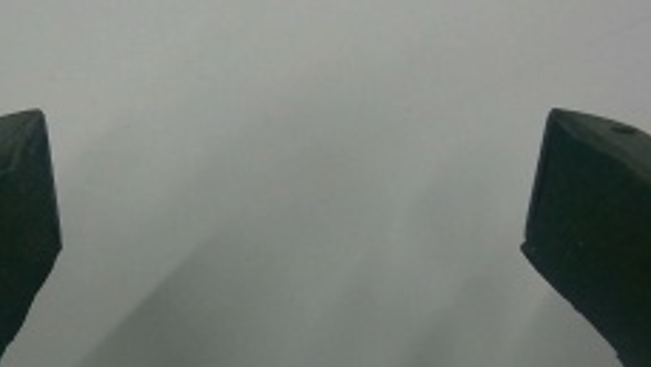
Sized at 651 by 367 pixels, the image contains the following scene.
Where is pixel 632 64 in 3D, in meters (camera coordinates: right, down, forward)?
(0.075, -0.029, 0.160)

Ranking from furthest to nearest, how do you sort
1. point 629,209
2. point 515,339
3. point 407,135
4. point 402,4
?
point 402,4
point 407,135
point 515,339
point 629,209

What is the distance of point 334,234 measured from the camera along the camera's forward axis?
128 millimetres

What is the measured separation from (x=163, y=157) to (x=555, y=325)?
86 mm

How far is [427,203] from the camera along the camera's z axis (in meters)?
0.134

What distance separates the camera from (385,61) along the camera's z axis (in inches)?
6.01

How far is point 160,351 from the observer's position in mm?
112

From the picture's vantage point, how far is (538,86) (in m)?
0.153

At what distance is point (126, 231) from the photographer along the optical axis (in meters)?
0.123

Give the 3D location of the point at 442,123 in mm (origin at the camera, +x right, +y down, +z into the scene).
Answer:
(26, -14, 145)

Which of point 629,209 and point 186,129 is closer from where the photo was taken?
point 629,209

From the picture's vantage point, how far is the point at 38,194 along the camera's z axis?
0.086 metres

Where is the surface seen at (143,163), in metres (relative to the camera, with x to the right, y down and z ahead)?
(-0.040, -0.004, 0.131)

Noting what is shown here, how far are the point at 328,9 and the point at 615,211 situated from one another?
9.5cm

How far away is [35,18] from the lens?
148 mm

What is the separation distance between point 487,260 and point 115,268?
7.5 cm

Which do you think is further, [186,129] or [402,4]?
[402,4]

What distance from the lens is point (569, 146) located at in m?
0.095

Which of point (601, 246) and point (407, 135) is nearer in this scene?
point (601, 246)

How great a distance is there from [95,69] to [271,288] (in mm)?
68

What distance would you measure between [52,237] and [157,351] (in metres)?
0.033

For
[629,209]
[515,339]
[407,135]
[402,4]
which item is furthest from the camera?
[402,4]

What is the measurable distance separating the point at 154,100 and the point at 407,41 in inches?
2.53
